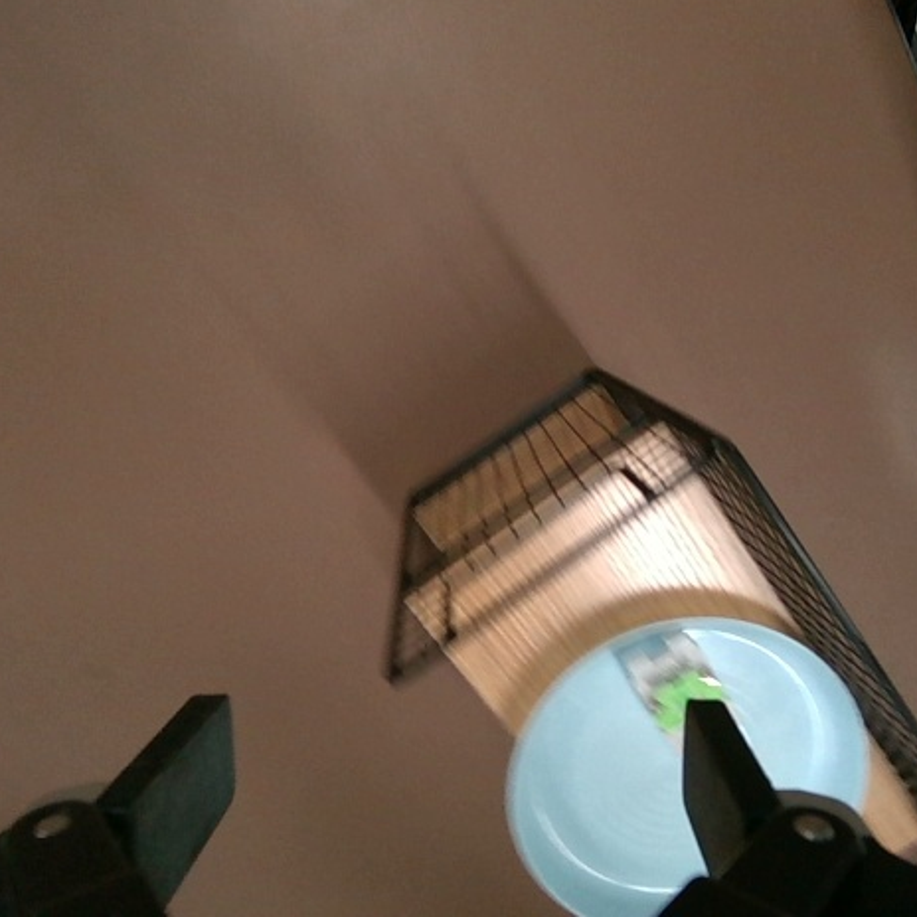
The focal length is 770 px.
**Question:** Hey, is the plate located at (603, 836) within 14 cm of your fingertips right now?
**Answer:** No

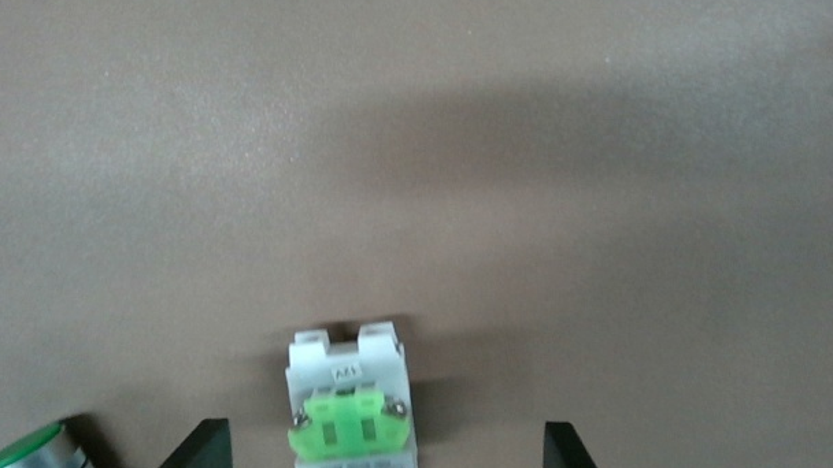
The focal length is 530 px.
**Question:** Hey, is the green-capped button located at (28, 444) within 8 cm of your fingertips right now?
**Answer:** No

